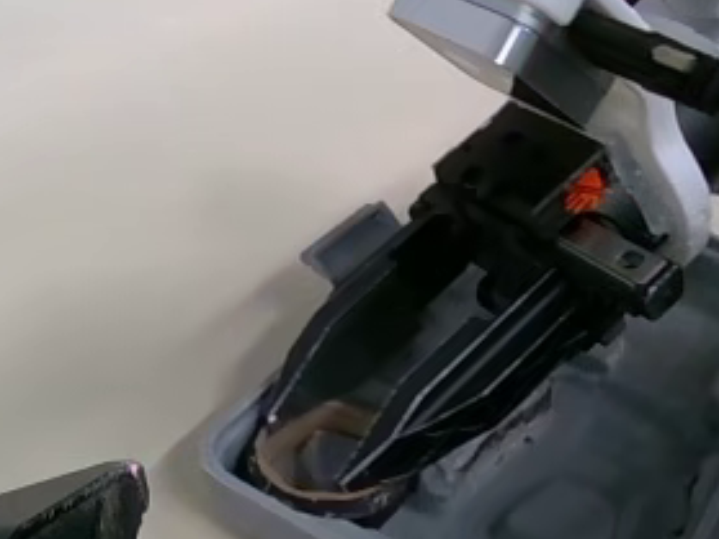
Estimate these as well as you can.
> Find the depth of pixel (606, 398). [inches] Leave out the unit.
11
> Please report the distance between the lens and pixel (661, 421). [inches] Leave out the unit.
11
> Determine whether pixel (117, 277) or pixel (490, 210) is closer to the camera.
pixel (490, 210)
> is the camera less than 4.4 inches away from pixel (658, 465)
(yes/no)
No
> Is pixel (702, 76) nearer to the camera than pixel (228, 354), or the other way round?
pixel (702, 76)
